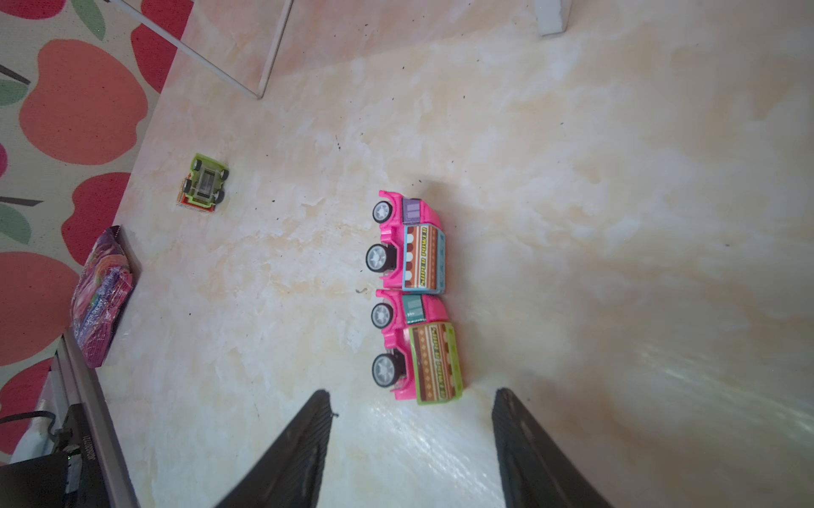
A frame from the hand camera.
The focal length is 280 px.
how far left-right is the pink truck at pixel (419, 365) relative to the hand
0.4 centimeters to the right
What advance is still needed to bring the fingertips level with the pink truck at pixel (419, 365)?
2.3 centimeters
